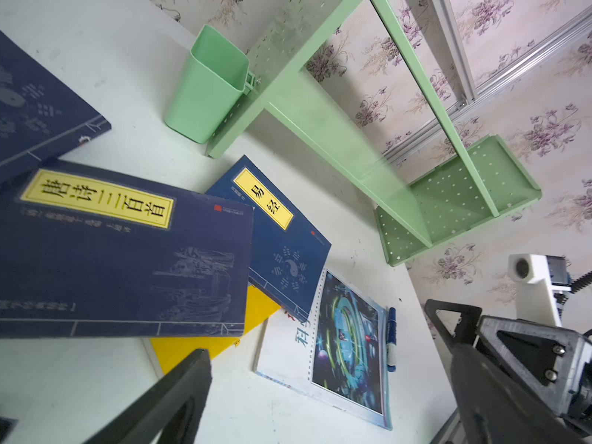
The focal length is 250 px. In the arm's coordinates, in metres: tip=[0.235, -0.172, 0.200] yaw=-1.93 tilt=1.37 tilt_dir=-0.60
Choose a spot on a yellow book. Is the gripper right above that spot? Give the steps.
Yellow book: at (171, 349)
Spot straight below the gripper: (132, 426)
Offset right in the picture ~ -0.001 m
Offset up in the picture ~ 0.046 m
Picture right, in the arm's axes = (cos(yaw), sin(yaw)) = (cos(-1.93), sin(-1.93)) = (-0.352, -0.936)
Picture up, in the arm's axes = (-sin(yaw), cos(yaw)) = (0.936, -0.352)
Move = offset right * picture right + offset up * picture up = -0.001 * (-0.352, -0.936) + 0.046 * (0.936, -0.352) = (0.043, -0.015) m
Target = tip + move = (0.235, -0.172) + (0.043, -0.015) = (0.278, -0.187) m
Distance to move = sqrt(0.043**2 + (-0.015)**2) = 0.046 m
Lined up (within 0.02 m)? 0.046 >= 0.02, so no
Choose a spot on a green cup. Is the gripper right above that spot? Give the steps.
Green cup: at (213, 79)
Spot straight below the gripper: (132, 426)
Offset right in the picture ~ -0.092 m, ignoring height (the point only appears right of the landing spot because of the viewpoint)
Offset up in the picture ~ 0.265 m
Picture right, in the arm's axes = (cos(yaw), sin(yaw)) = (cos(-1.93), sin(-1.93)) = (-0.352, -0.936)
Picture up, in the arm's axes = (-sin(yaw), cos(yaw)) = (0.936, -0.352)
Move = offset right * picture right + offset up * picture up = -0.092 * (-0.352, -0.936) + 0.265 * (0.936, -0.352) = (0.280, -0.007) m
Target = tip + move = (0.235, -0.172) + (0.280, -0.007) = (0.515, -0.179) m
Distance to move = sqrt(0.280**2 + (-0.007)**2) = 0.280 m
Lined up (within 0.02 m)? 0.280 >= 0.02, so no
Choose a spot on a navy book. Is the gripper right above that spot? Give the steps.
Navy book: at (114, 255)
Spot straight below the gripper: (132, 426)
Offset right in the picture ~ -0.070 m
Offset up in the picture ~ 0.093 m
Picture right, in the arm's axes = (cos(yaw), sin(yaw)) = (cos(-1.93), sin(-1.93)) = (-0.352, -0.936)
Picture up, in the arm's axes = (-sin(yaw), cos(yaw)) = (0.936, -0.352)
Move = offset right * picture right + offset up * picture up = -0.070 * (-0.352, -0.936) + 0.093 * (0.936, -0.352) = (0.112, 0.033) m
Target = tip + move = (0.235, -0.172) + (0.112, 0.033) = (0.347, -0.139) m
Distance to move = sqrt(0.112**2 + 0.033**2) = 0.117 m
Lined up (within 0.02 m)? 0.117 >= 0.02, so no
